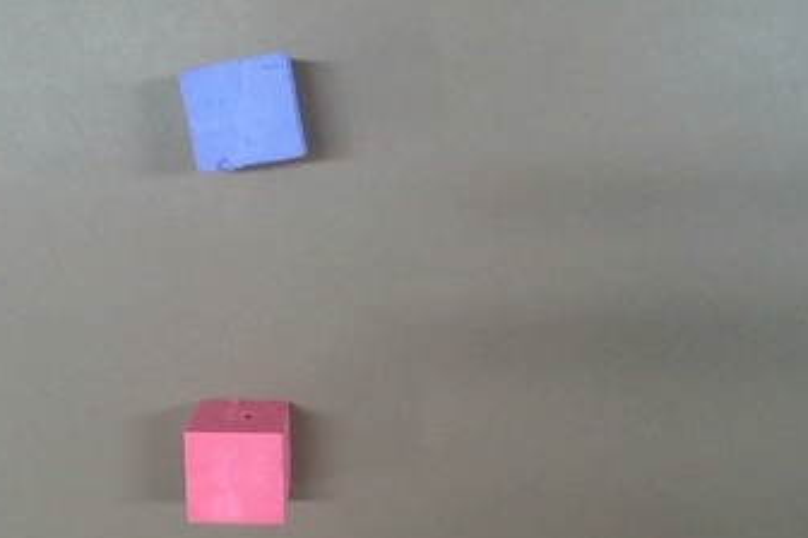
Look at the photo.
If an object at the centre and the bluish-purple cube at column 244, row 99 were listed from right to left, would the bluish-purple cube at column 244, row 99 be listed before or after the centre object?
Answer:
after
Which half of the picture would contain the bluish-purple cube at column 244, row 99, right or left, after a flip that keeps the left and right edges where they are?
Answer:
left
